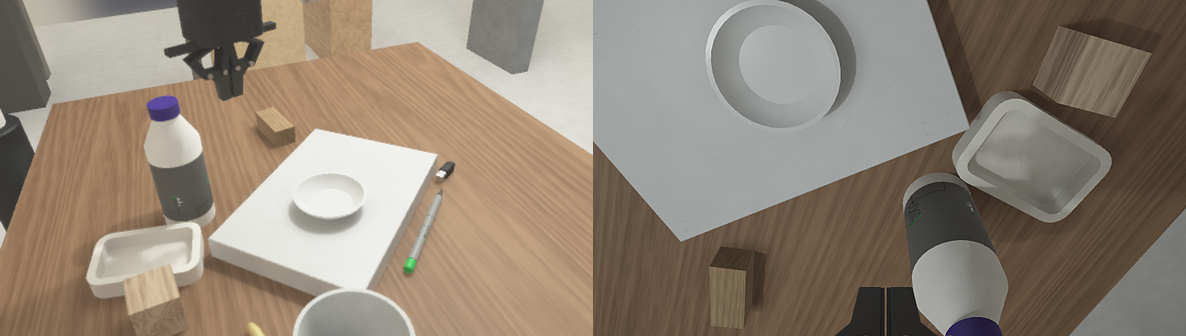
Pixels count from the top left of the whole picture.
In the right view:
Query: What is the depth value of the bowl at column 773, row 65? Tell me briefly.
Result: The distance between the lens and the bowl at column 773, row 65 is 23 centimeters.
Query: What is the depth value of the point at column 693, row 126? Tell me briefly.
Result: The distance between the lens and the point at column 693, row 126 is 25 centimeters.
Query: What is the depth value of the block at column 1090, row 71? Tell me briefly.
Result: The distance between the lens and the block at column 1090, row 71 is 23 centimeters.
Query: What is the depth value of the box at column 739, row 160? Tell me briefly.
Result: The distance between the lens and the box at column 739, row 160 is 26 centimeters.
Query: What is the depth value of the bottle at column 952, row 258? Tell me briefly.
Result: The distance between the lens and the bottle at column 952, row 258 is 21 centimeters.
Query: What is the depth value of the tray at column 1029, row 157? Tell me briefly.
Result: The distance between the lens and the tray at column 1029, row 157 is 30 centimeters.
